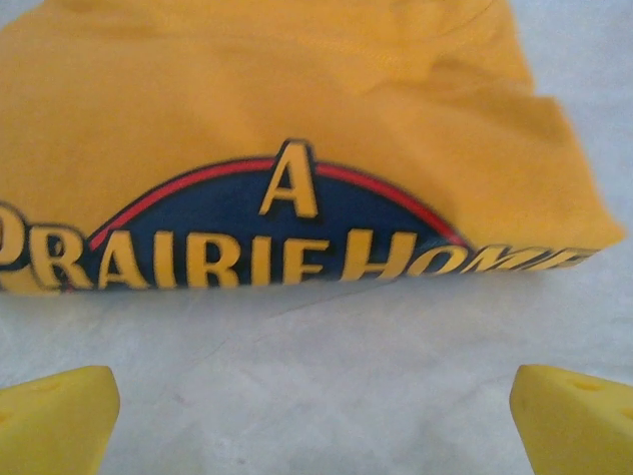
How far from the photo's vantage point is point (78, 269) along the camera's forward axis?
4.80 inches

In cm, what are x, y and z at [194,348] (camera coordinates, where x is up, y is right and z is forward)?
(-3.8, -4.2, 13.5)

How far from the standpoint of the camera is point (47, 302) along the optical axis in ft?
0.469

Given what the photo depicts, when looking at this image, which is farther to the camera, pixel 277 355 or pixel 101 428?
pixel 277 355

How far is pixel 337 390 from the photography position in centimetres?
12.8

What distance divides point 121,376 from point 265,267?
0.206 ft

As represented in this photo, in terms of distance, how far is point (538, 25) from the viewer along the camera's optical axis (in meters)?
0.247

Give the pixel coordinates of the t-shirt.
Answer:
(296, 118)

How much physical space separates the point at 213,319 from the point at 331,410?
0.051 meters

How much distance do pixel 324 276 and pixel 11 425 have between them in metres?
0.084

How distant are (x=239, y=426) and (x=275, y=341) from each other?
0.095ft

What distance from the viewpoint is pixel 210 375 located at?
0.426 ft

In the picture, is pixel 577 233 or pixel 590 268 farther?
pixel 590 268

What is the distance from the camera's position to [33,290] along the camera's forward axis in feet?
0.428

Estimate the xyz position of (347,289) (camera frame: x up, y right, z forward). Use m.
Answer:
(-0.019, 0.011, 0.148)

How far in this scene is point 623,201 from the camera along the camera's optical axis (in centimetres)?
17.2

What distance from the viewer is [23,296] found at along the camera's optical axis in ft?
0.472

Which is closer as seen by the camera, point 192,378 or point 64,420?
point 64,420
